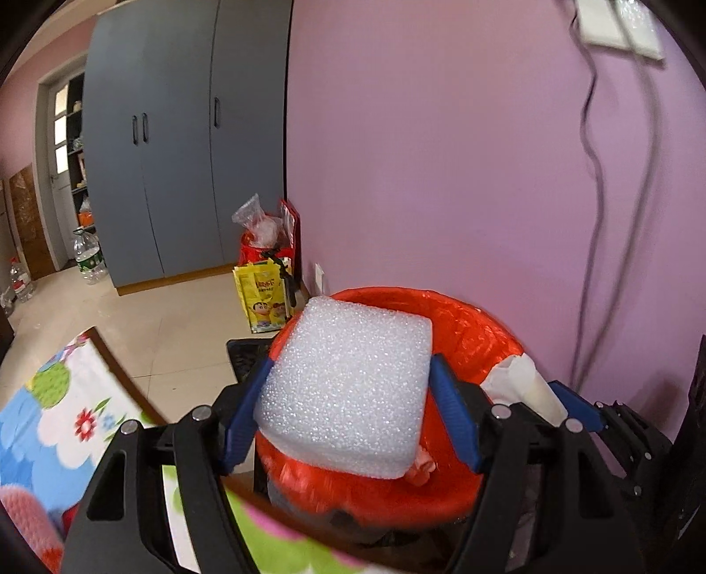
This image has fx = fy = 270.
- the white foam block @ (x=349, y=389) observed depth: 0.093 m.
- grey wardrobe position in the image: (x=177, y=155)
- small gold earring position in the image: Not in view.
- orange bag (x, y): (x=468, y=336)
